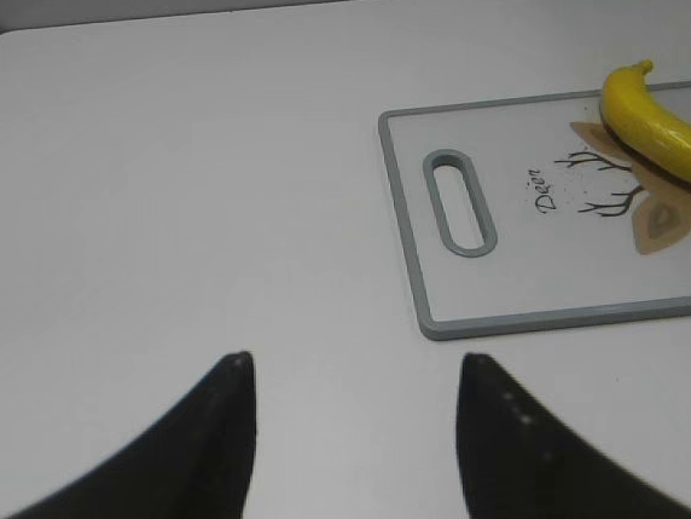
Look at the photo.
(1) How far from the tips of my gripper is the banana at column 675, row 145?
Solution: 401 mm
